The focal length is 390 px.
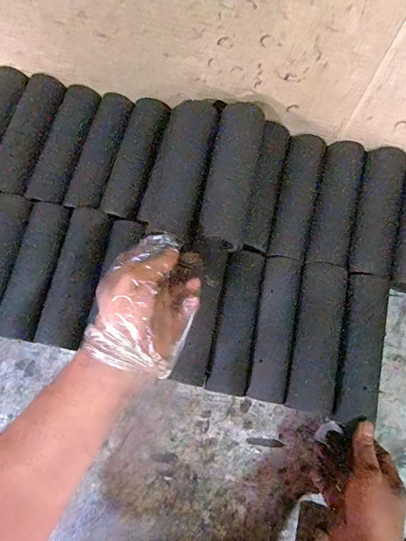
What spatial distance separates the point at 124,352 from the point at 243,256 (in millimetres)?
207

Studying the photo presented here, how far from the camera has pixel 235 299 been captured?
0.479 meters

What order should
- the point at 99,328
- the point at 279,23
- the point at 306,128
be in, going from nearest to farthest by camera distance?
the point at 99,328, the point at 279,23, the point at 306,128

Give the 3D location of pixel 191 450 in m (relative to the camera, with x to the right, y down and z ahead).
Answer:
(-0.014, 0.220, 0.475)

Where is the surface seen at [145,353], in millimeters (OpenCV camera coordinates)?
(-52, 75, 351)

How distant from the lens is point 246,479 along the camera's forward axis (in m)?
0.468

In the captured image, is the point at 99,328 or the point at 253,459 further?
the point at 253,459

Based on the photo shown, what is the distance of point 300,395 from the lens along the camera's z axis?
463 mm

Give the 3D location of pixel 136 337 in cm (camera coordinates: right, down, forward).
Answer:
(-5.9, 6.0, 34.8)

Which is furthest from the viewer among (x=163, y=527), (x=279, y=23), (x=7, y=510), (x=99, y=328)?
(x=163, y=527)

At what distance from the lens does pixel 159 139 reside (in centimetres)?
53.3

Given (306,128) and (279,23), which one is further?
(306,128)

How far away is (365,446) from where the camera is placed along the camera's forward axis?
1.326 feet

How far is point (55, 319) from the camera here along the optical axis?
488 millimetres

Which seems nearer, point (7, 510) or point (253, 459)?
point (7, 510)

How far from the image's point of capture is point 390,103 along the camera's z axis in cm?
45.0

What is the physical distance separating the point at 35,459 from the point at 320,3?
0.459m

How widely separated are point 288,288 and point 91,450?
0.941 ft

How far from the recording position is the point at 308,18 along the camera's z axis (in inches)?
14.97

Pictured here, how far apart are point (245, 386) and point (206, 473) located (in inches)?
4.57

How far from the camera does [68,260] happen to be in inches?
19.59

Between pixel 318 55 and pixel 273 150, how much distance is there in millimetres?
123

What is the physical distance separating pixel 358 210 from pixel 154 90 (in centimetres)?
31.3
